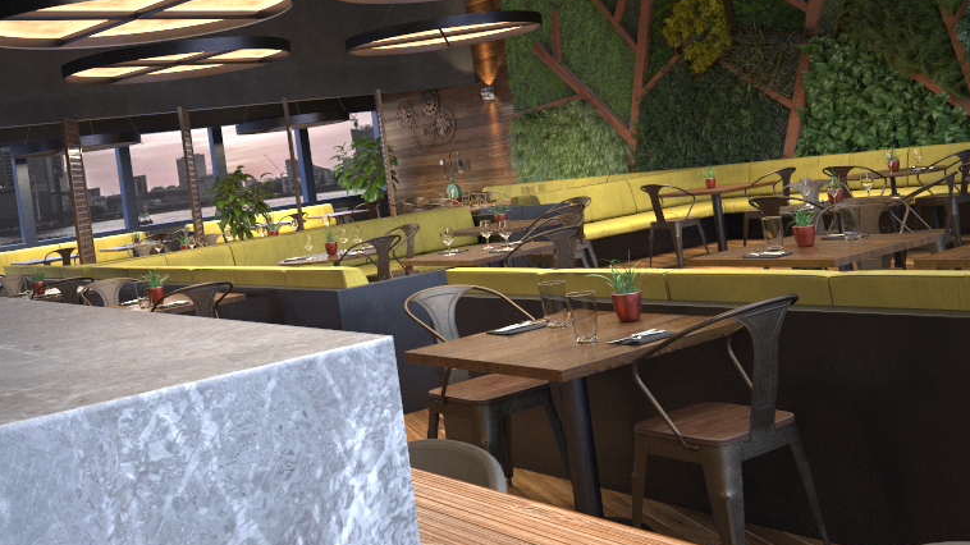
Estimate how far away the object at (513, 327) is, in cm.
449.7
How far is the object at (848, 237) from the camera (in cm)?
612.3
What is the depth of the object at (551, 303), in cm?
439.0
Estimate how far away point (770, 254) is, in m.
5.79
